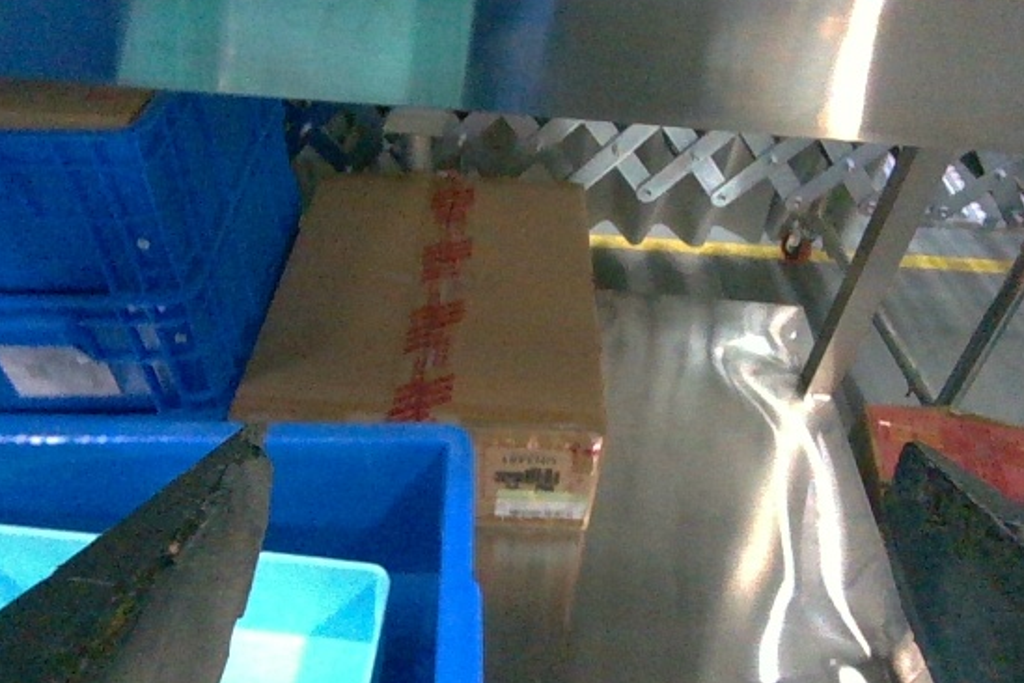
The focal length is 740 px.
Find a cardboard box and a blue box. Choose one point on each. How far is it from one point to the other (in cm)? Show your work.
Cardboard box: at (433, 299), depth: about 86.8 cm
Blue box: at (308, 629), depth: about 56.0 cm
Offset across the image: about 25.5 cm
Depth offset = 86.8 - 56.0 = 30.8 cm
Distance = sqrt(offset across the image^2 + depth offset^2) = sqrt(25.5^2 + 30.8^2) = 40.0 cm
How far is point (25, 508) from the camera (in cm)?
54.6
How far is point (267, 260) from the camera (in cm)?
86.5
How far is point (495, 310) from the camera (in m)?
0.859
